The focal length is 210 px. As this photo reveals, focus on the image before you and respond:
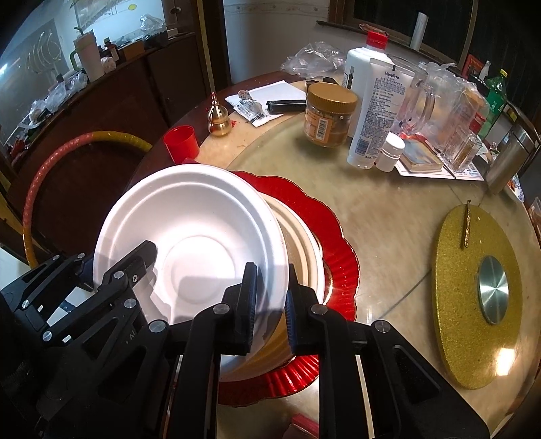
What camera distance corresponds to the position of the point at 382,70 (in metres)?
0.15

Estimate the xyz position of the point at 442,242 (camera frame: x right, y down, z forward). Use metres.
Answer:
(0.248, 0.032, 0.219)

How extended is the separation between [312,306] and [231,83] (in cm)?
175.0

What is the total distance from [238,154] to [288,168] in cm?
8.6

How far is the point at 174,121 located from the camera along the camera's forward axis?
106.1 cm

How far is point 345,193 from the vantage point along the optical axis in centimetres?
28.4

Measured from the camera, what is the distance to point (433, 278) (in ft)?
0.66

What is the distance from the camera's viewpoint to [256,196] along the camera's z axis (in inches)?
4.62

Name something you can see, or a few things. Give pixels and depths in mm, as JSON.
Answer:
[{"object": "table", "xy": [372, 203], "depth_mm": 276}, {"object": "cream bowl", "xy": [304, 243], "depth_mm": 148}, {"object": "red plate", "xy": [335, 230], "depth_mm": 171}]

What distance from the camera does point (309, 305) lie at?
84 mm

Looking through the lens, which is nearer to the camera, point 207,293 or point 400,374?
point 400,374

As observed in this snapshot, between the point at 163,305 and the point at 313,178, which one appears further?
the point at 313,178

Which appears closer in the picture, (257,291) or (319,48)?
(257,291)

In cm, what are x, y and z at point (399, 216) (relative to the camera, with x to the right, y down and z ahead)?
(19.4, -0.6, 26.5)

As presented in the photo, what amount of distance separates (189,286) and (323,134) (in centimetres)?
25.3

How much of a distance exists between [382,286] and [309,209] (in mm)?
141

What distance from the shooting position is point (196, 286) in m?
0.14

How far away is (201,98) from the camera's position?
1.22m
